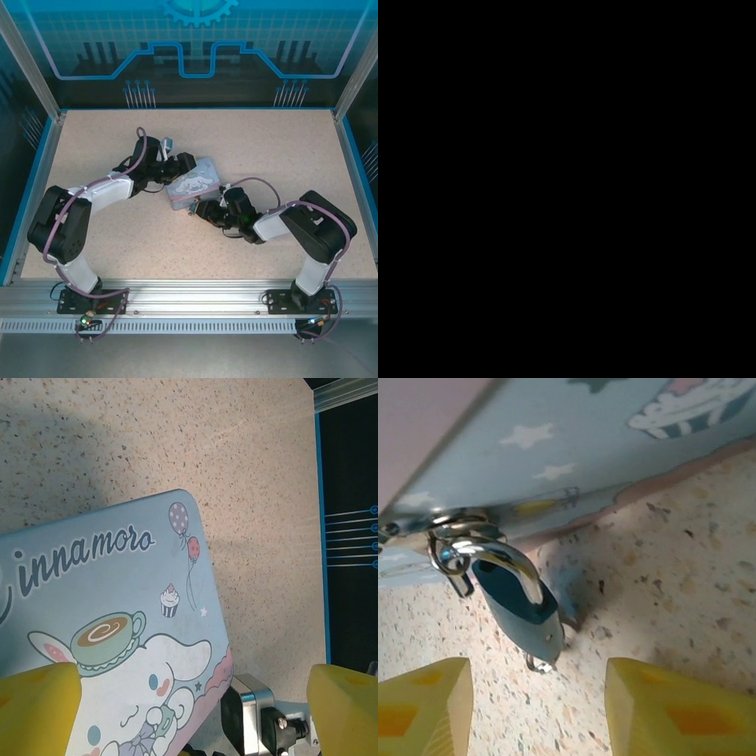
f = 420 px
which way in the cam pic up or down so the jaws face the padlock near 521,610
up
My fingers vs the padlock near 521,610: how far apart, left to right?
left 0.4 centimetres
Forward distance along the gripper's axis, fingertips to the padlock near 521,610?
about 0.9 centimetres
